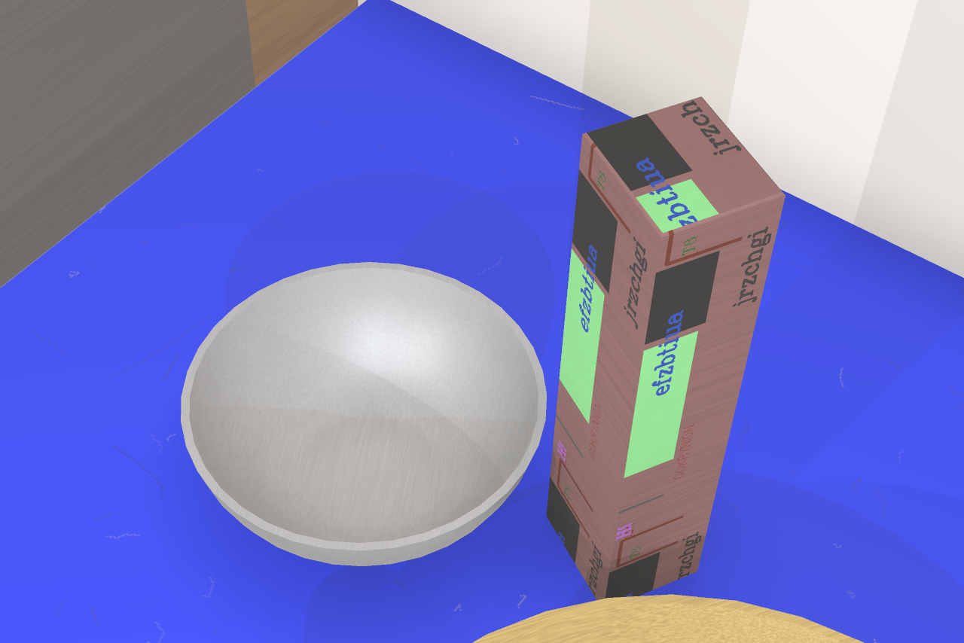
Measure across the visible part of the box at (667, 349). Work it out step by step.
True size ~ 6.1 cm
Opposite edges: (562, 340), (747, 357)
Size in the image = sqrt((747 - 562)**2 + (357 - 340)**2) = 186 px
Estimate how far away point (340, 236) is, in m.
0.677
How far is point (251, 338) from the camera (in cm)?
59.2
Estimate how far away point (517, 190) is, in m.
0.698
